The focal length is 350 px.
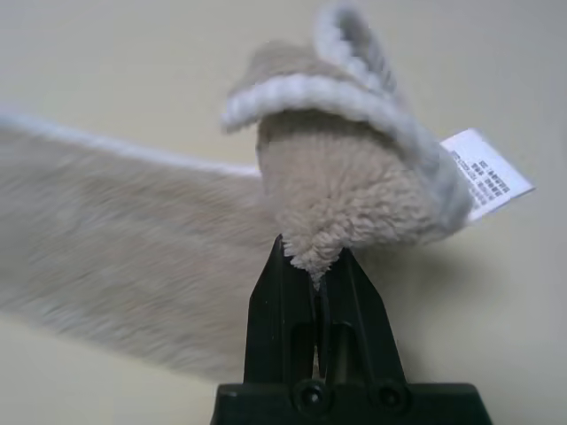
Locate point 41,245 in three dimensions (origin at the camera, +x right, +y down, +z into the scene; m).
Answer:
(-0.139, 0.019, 0.203)

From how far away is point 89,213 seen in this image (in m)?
0.21

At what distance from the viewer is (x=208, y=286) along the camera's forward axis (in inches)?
7.27

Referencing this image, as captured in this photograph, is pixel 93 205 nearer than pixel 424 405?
No

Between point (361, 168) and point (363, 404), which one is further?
point (361, 168)

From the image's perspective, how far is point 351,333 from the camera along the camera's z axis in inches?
3.19

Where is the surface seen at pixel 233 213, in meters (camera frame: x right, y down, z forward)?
(-0.025, 0.001, 0.198)

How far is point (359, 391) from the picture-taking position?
0.06 meters

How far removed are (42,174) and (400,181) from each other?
222 mm

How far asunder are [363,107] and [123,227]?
6.32 inches

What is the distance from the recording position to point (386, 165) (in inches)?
4.10

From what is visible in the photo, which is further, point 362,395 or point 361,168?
point 361,168

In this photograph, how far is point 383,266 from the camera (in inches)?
7.54

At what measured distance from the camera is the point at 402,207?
4.02 inches

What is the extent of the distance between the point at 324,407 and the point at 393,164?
0.07 m

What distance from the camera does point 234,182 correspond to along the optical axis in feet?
0.68

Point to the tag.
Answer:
[486, 173]

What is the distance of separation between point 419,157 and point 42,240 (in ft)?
0.69
